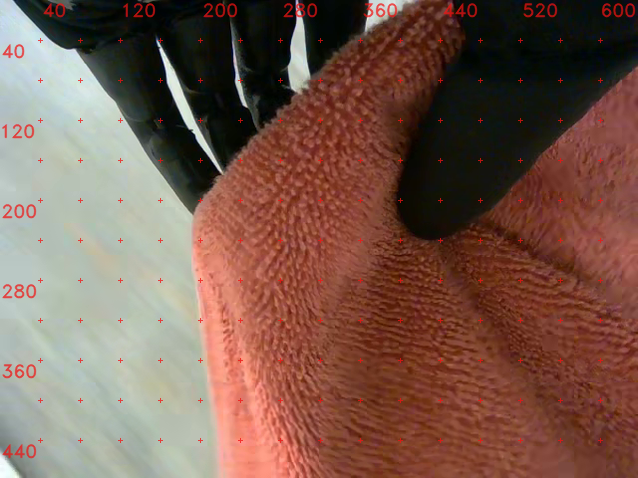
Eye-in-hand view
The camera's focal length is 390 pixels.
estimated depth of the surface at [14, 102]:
528 mm
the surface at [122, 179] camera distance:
524 mm
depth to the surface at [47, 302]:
498 mm
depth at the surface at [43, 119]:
527 mm
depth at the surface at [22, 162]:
519 mm
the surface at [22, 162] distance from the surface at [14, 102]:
87 mm
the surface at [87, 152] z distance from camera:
526 mm
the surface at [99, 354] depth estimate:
493 mm
